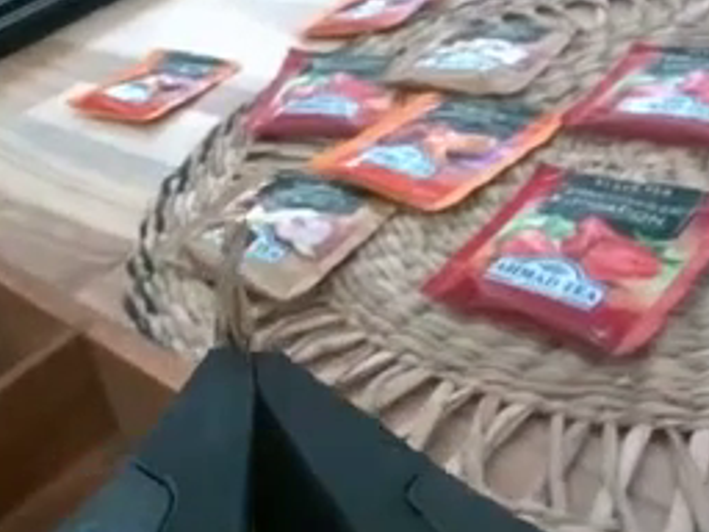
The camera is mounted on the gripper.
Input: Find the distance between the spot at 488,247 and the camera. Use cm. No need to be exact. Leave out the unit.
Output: 29
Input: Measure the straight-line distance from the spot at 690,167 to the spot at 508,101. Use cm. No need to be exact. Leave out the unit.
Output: 8
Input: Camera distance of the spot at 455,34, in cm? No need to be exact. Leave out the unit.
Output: 45
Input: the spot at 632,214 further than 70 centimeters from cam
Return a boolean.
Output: False
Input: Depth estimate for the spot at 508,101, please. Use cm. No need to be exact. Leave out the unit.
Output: 38
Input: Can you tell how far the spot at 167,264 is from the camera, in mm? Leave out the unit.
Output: 321
